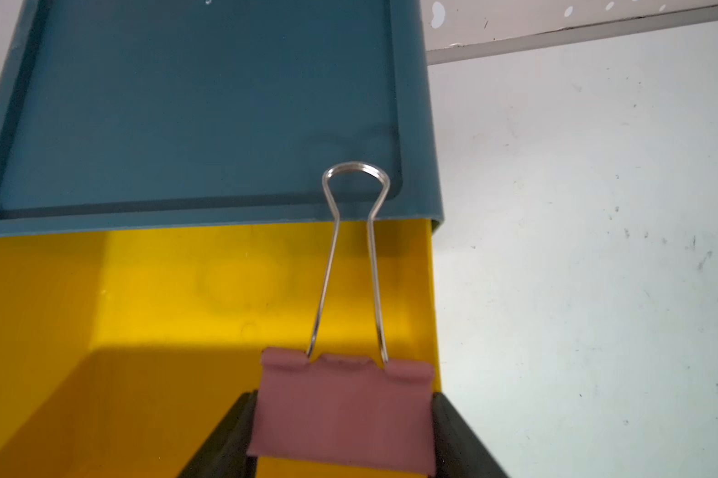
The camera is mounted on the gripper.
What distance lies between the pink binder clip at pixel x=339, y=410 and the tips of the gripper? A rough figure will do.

The pink binder clip at pixel x=339, y=410 is 1 centimeter away.

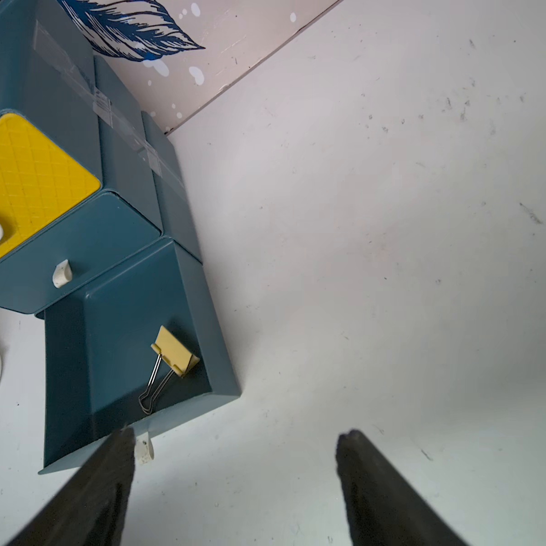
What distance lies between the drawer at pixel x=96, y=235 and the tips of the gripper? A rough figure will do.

The drawer at pixel x=96, y=235 is 23 centimeters away.

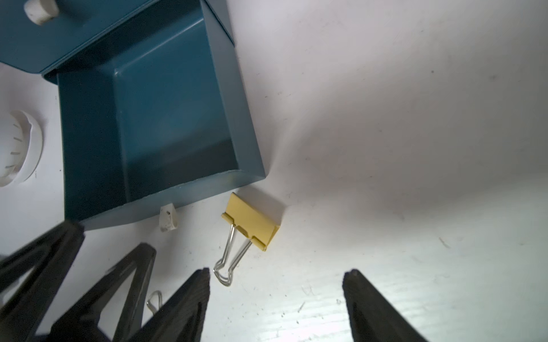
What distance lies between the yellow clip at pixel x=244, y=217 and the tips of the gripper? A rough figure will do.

The yellow clip at pixel x=244, y=217 is 8 centimeters away.

